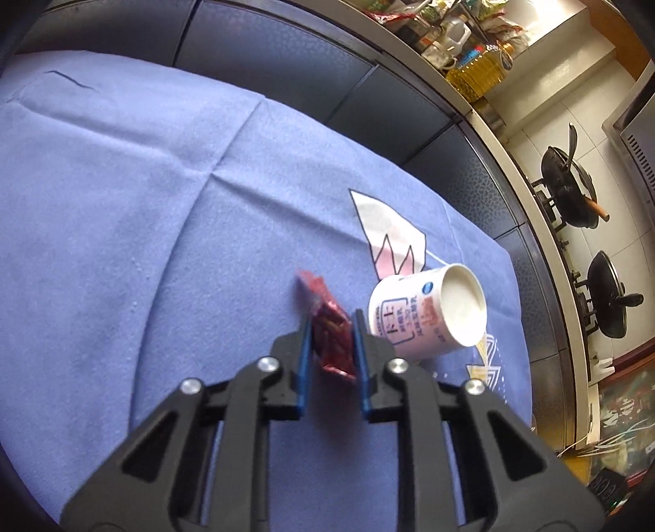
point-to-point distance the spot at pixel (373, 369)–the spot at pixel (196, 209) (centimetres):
12.2
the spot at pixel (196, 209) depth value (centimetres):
12.7
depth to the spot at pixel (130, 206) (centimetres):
10.3
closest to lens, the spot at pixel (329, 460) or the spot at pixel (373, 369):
spot at pixel (373, 369)
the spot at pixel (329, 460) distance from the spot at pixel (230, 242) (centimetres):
13.8
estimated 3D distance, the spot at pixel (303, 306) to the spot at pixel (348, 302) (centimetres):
3.4
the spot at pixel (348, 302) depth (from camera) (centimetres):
16.3
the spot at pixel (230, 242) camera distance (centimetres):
13.3
